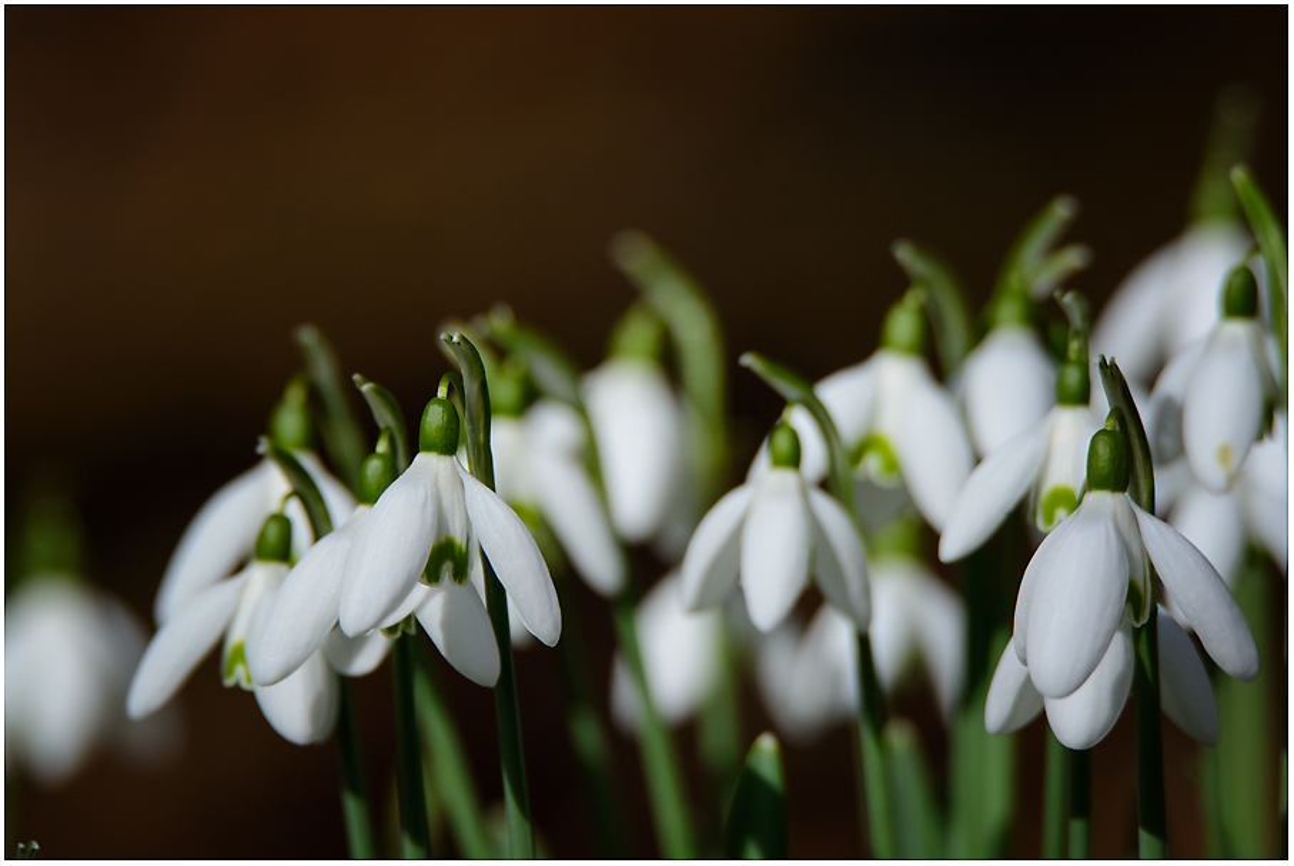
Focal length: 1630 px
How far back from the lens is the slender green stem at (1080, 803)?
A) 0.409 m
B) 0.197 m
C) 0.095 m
B)
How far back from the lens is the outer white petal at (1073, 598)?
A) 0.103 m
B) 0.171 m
B)
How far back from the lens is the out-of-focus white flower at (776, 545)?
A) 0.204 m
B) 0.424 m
A)
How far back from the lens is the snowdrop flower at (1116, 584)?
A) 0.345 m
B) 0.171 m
B)
